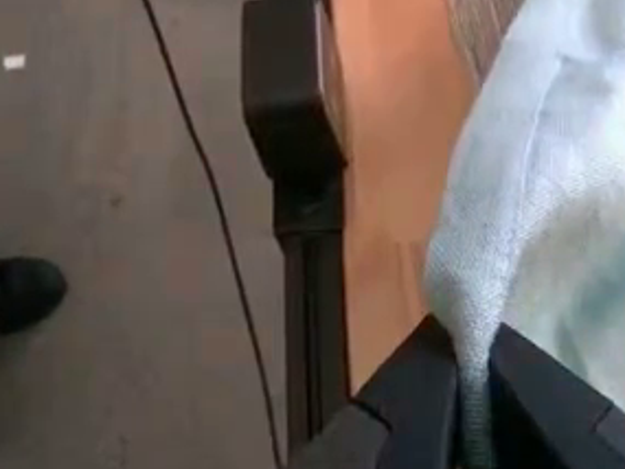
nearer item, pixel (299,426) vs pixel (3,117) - Pixel (299,426)
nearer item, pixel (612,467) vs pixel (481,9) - Pixel (612,467)
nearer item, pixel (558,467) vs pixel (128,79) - Pixel (558,467)
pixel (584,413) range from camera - 6.9 cm
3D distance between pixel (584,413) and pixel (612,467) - 1.1 cm
